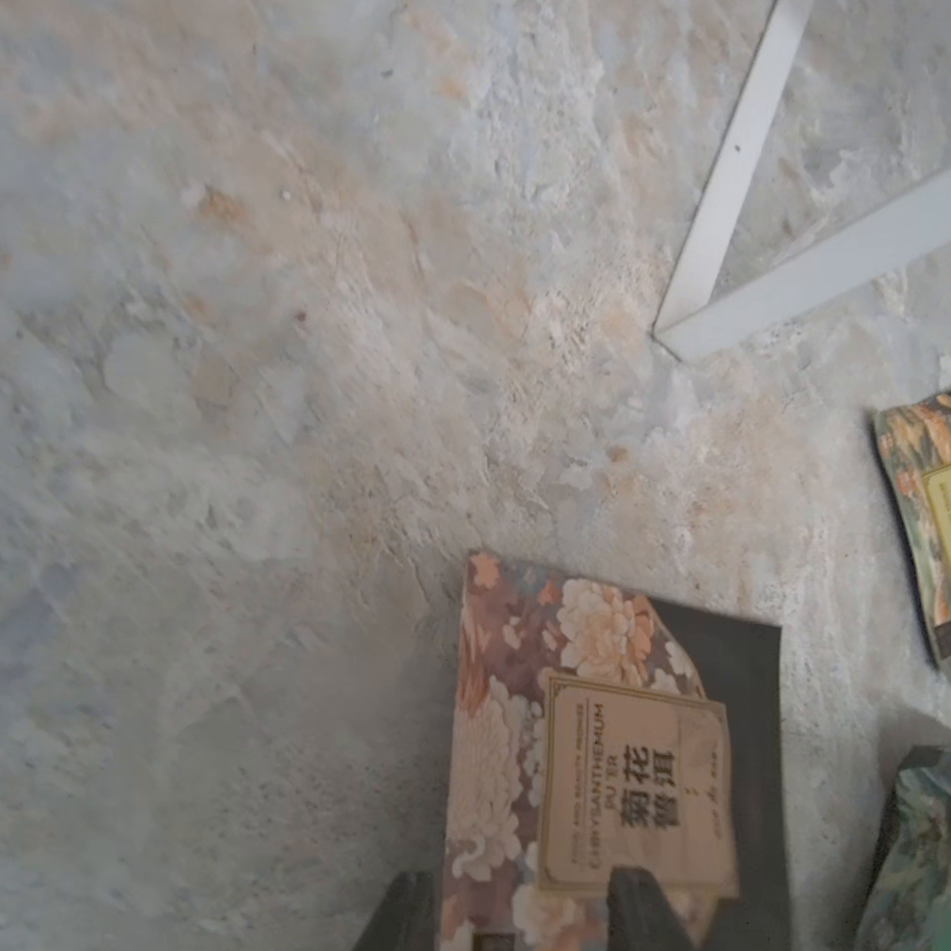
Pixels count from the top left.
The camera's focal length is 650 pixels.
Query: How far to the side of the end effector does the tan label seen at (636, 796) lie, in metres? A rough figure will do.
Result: Lining my fingers up with the tan label seen at (636, 796) takes a sideways move of 0.02 m to the right.
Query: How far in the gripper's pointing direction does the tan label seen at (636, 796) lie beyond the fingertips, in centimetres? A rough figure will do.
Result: Along the gripper's pointing direction, the tan label seen at (636, 796) lies ahead of the fingertips by 3 cm.
